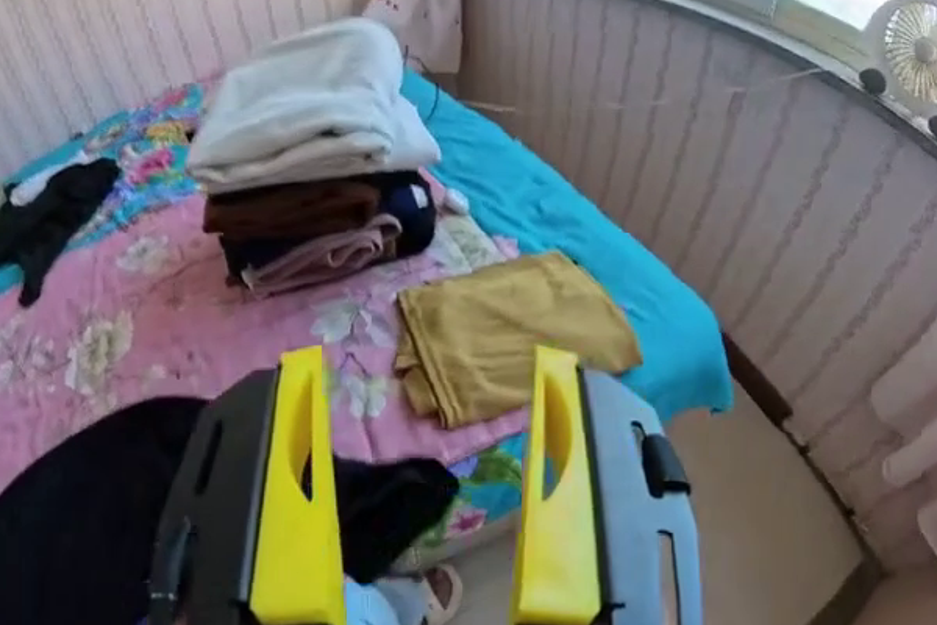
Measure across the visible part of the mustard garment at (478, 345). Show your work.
True span ≈ 33.7 cm
Opposite edges: (395, 369), (618, 306)
Span in the image = √((618 - 395)² + (369 - 306)²) = 232 px
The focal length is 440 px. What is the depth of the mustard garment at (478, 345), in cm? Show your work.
Depth = focal length · true span / span in the image = 440 · 33.7 / 232 = 63.9 cm
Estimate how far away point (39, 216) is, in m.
0.95
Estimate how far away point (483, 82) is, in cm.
187.5
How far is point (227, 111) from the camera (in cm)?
55.9
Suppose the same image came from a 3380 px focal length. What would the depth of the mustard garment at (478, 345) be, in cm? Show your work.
Depth = focal length · true span / span in the image = 3380 · 33.7 / 232 = 491.0 cm
